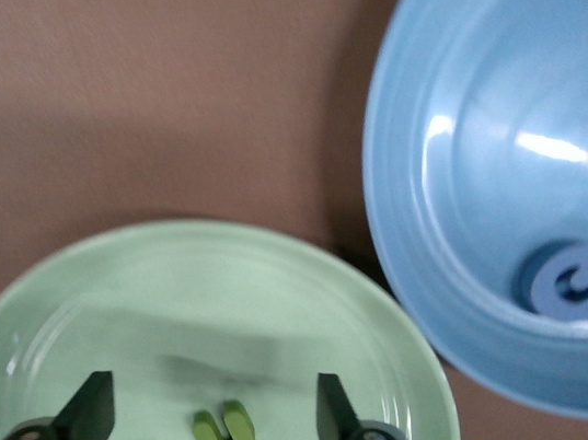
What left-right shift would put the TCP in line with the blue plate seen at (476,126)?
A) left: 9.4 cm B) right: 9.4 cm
B)
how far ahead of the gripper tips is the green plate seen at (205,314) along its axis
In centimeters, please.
1.0 cm
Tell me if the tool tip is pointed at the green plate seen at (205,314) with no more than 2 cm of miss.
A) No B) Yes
A)
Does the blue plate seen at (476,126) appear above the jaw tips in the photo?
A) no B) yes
B)
